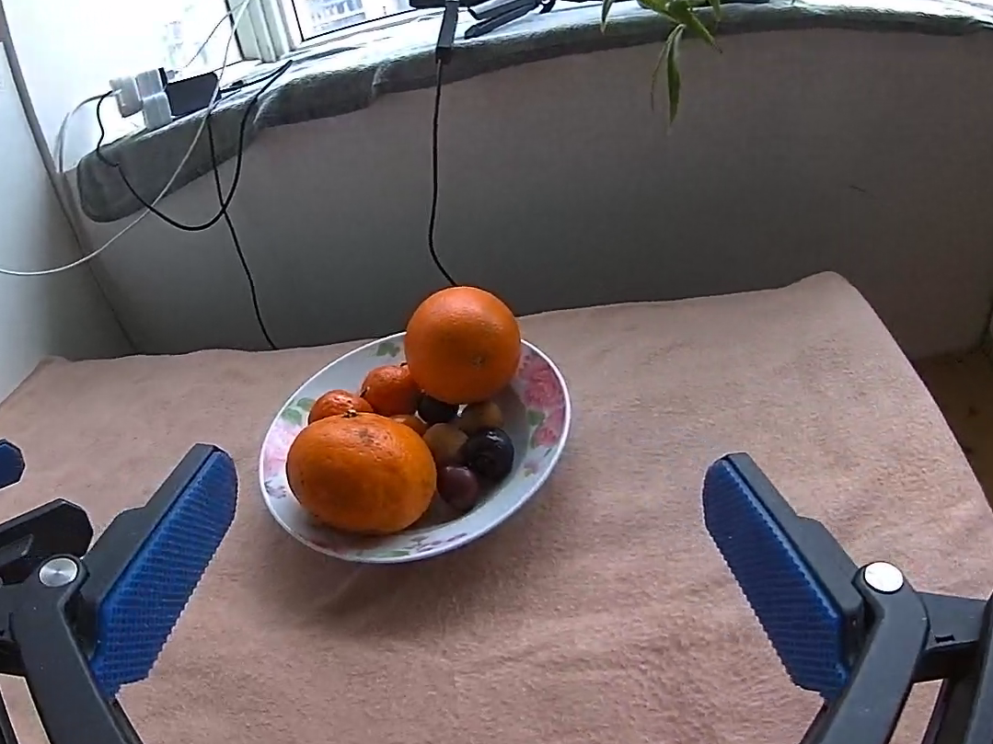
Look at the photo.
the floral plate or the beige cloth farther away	floral plate
